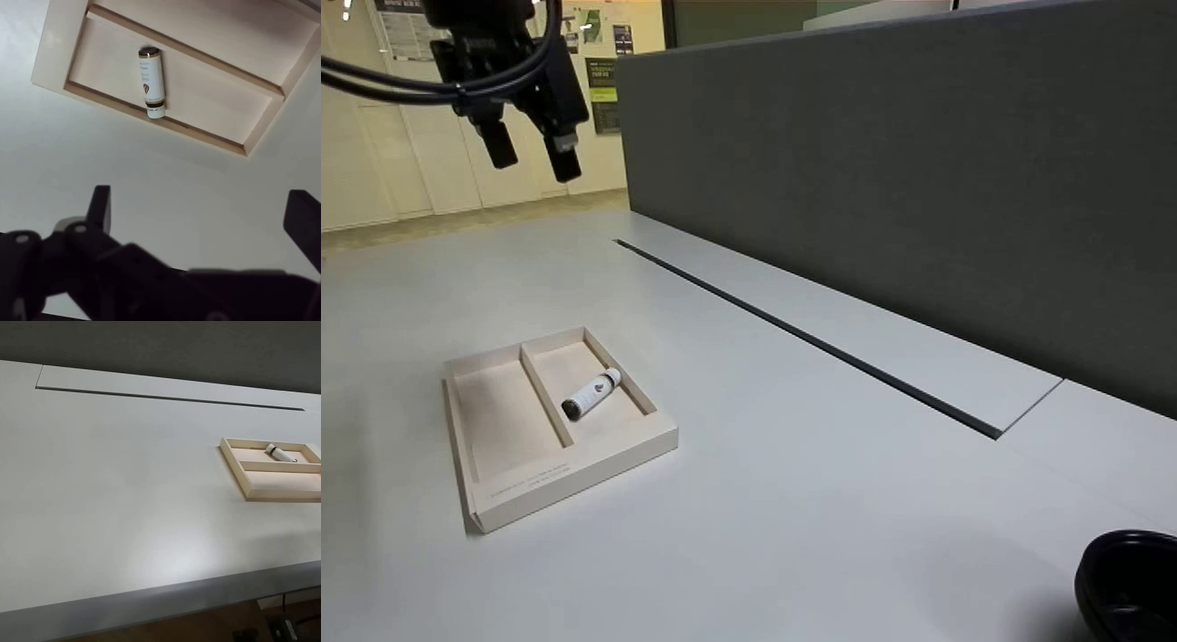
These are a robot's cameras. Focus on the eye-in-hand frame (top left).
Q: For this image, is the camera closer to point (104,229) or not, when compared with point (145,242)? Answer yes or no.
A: Yes.
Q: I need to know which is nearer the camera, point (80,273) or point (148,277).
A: Point (148,277).
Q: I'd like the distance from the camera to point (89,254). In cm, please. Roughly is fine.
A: 10 cm.
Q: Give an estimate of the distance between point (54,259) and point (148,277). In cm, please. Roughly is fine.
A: 4 cm.
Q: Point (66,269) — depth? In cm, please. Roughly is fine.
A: 11 cm.
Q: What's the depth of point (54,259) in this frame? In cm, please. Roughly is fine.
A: 11 cm.
